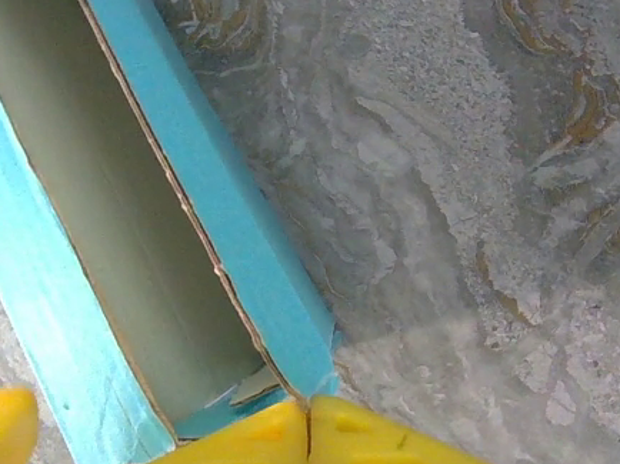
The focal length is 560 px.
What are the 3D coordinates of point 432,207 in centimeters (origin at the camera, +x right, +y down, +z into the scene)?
(5.2, -1.0, 23.7)

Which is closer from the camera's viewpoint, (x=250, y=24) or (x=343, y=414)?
(x=343, y=414)

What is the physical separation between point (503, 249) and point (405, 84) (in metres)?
0.081

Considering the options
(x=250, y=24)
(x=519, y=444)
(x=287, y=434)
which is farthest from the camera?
(x=250, y=24)

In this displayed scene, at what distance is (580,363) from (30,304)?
202mm

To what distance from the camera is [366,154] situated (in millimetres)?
242

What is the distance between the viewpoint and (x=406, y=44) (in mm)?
242

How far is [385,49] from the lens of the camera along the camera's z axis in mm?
244

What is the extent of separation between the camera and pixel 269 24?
0.252 metres

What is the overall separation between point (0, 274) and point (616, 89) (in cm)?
23.2

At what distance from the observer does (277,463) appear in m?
0.071

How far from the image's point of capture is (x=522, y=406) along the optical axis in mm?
227

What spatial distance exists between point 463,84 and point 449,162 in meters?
0.034

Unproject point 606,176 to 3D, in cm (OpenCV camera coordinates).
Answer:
(12.1, -2.3, 22.7)

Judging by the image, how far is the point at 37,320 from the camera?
117 millimetres

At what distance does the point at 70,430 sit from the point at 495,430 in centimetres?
17.3

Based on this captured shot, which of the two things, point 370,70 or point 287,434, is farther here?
point 370,70

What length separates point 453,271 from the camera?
0.234 meters

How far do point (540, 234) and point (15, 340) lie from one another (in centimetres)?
24.1

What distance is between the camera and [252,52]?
25.2 centimetres

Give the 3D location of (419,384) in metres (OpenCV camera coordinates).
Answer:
(0.045, 0.063, 0.233)

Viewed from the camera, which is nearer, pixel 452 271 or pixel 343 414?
pixel 343 414

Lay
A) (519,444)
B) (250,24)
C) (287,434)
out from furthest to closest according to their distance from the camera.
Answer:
(250,24)
(519,444)
(287,434)
